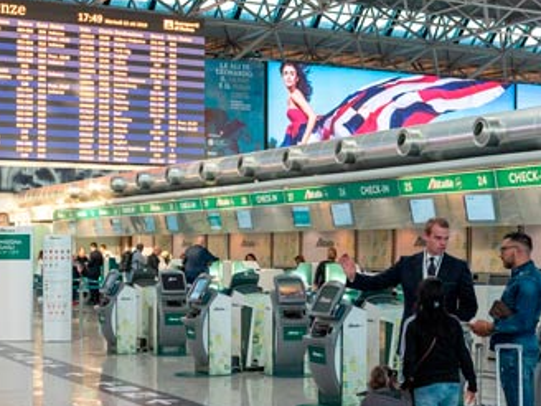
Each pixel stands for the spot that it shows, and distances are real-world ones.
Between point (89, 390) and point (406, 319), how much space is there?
5.66 meters

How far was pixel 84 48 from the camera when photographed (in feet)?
87.5

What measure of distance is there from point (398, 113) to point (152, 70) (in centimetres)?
1132

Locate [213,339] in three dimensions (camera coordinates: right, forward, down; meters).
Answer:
(-0.69, 12.62, 1.66)

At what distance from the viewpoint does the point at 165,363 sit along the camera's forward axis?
14.1 meters

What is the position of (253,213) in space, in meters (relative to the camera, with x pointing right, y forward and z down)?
(-0.35, 21.14, 0.22)

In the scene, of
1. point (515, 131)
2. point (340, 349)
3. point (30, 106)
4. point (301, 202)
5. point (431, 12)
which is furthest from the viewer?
point (431, 12)

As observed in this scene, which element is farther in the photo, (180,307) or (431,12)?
(431,12)

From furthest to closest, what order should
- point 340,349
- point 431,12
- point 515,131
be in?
point 431,12 → point 515,131 → point 340,349

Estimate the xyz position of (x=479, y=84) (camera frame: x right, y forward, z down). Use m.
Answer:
(7.38, 36.48, -4.16)

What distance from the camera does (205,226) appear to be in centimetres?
2338

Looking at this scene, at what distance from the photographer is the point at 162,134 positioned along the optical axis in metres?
27.9

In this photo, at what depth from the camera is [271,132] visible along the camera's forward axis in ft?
116

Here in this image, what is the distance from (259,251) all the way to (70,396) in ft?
44.0

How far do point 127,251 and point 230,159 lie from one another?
25.8 ft

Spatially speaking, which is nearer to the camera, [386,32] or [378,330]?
[378,330]

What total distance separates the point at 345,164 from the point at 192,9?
677 inches

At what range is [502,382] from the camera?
6929 mm

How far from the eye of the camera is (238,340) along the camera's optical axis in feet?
43.2

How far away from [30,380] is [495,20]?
28263 mm

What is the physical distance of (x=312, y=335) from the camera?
32.8ft

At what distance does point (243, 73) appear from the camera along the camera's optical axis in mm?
35266

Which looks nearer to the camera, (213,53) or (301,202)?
(301,202)
